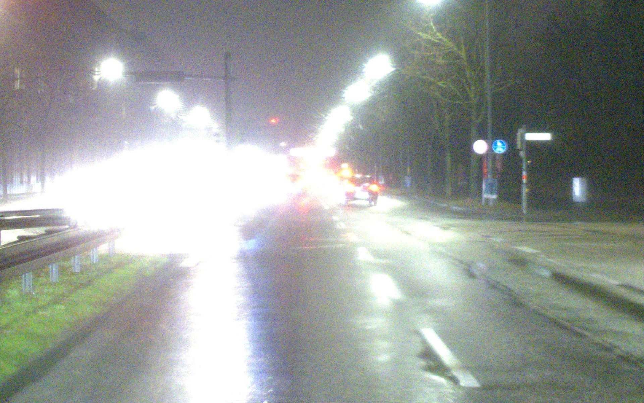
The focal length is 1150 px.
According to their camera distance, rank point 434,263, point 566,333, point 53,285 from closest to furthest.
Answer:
point 566,333 → point 53,285 → point 434,263

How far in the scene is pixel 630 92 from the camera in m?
66.3

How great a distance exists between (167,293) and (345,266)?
445 centimetres

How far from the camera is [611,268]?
61.1 feet

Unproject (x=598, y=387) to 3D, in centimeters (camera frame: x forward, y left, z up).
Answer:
(861, -209, -141)

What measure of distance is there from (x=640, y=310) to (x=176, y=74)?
113 feet

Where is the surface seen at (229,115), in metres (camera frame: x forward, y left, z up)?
(42.10, 3.32, 2.98)

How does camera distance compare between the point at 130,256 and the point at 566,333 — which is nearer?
the point at 566,333

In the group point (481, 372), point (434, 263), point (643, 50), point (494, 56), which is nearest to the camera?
point (481, 372)

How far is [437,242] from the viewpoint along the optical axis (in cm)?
2500

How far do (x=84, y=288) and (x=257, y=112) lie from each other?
96.1ft

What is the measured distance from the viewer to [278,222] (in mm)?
42220

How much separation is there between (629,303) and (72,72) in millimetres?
34672

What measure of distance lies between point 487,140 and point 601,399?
45.3 m

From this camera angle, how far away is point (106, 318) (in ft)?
38.0

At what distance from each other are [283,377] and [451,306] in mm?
4922

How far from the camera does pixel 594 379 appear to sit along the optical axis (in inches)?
352

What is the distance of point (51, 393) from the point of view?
8.23 m

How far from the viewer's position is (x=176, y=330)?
11590 mm

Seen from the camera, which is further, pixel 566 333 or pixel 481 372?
pixel 566 333

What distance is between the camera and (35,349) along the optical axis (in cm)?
905

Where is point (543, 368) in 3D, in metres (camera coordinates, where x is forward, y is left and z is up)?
(9.47, -1.85, -1.40)

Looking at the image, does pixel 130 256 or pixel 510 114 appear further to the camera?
pixel 510 114
